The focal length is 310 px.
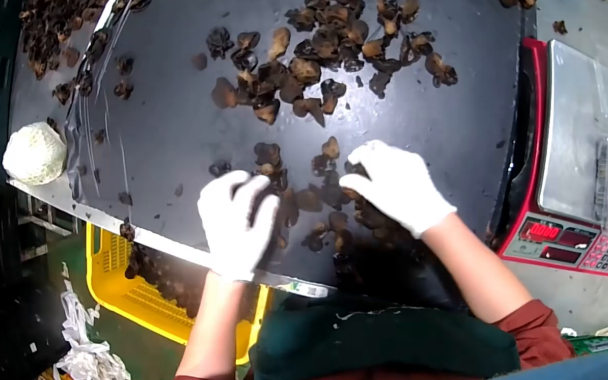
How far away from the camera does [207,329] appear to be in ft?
1.131

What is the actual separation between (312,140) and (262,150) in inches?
2.73

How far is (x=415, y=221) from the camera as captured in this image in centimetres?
33.0

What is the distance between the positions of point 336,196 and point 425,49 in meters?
0.243

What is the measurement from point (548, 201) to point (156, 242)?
570mm

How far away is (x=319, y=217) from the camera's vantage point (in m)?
0.431

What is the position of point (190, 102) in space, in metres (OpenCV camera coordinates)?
(-0.174, -0.133, 0.443)

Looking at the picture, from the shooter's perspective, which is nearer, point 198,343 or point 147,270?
point 198,343

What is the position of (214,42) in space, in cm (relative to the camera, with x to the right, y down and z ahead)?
(-13.3, -21.7, 41.1)

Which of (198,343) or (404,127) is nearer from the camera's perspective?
(198,343)

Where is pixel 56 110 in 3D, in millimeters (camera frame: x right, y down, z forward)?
(-532, -173, 502)

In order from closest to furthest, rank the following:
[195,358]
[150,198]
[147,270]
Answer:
[195,358] → [150,198] → [147,270]

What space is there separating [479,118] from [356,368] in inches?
14.47

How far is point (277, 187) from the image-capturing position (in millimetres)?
429

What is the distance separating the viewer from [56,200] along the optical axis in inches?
20.25

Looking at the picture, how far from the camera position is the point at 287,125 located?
42.8cm

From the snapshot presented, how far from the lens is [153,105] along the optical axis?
455mm

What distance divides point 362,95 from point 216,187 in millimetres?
229

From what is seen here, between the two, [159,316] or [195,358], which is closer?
[195,358]

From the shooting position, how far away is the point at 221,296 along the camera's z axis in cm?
35.3

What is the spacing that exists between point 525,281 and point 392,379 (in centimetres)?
35.6

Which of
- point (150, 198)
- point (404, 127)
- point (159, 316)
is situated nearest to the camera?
point (404, 127)

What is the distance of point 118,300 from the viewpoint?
823 millimetres
